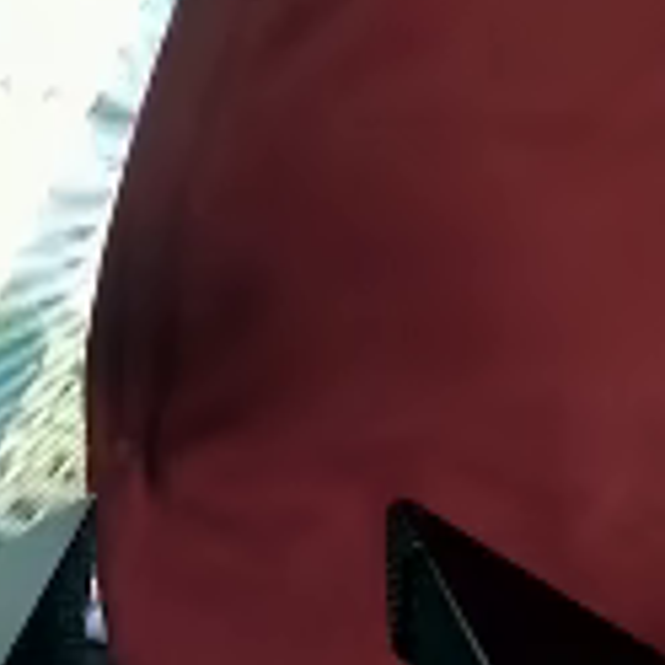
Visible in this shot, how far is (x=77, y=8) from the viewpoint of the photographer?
20.1 centimetres

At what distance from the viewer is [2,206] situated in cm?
21.4

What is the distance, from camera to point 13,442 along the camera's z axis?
0.24 metres

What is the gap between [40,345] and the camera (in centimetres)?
23.2

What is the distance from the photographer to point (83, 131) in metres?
0.21

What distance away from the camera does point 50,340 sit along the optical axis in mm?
233

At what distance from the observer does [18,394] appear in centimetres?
23.5

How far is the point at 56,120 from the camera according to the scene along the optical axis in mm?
210

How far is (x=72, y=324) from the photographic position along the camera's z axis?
0.23 metres
